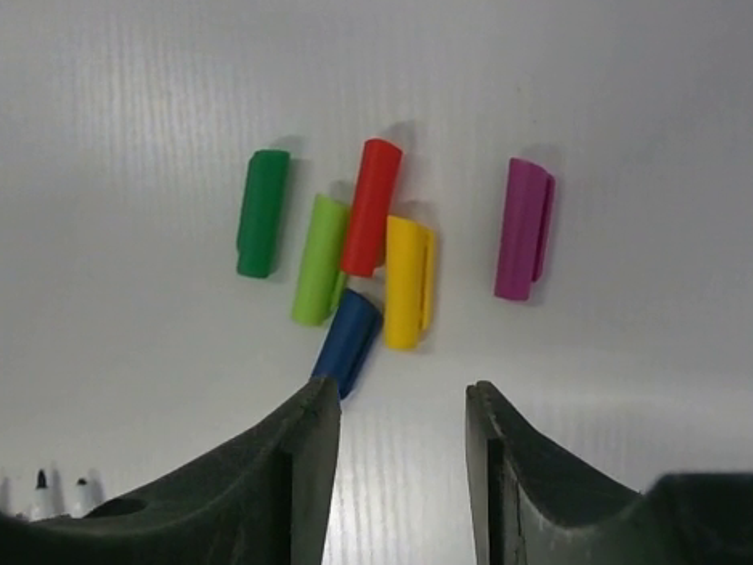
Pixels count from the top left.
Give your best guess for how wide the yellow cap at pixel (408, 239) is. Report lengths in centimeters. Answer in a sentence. The breadth of the yellow cap at pixel (408, 239) is about 1.5 cm.
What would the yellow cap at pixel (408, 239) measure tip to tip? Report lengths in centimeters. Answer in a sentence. The longest visible dimension of the yellow cap at pixel (408, 239) is 4.0 cm.
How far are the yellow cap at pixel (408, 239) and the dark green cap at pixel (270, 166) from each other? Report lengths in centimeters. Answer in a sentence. Measured in 3D, the distance from the yellow cap at pixel (408, 239) to the dark green cap at pixel (270, 166) is 5.0 cm.
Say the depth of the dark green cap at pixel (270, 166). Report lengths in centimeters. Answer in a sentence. In this image, the depth of the dark green cap at pixel (270, 166) is roughly 20.0 cm.
